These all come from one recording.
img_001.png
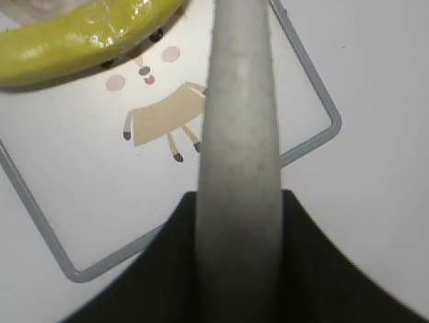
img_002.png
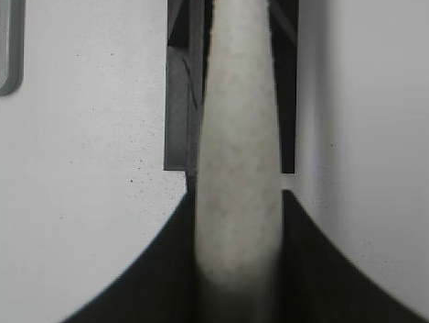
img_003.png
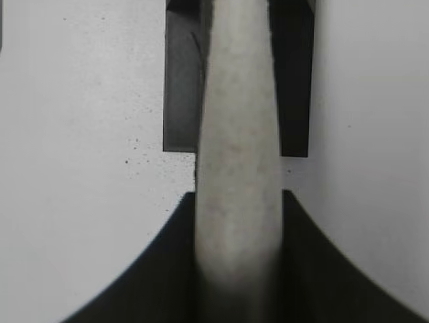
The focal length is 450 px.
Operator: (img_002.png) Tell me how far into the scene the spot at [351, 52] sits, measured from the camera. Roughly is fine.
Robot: about 262 millimetres
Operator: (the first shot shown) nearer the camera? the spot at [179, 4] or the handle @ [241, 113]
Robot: the handle @ [241, 113]
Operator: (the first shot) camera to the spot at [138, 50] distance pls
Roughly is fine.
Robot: about 315 millimetres
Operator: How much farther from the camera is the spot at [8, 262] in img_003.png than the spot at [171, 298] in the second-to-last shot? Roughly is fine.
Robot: 185 millimetres
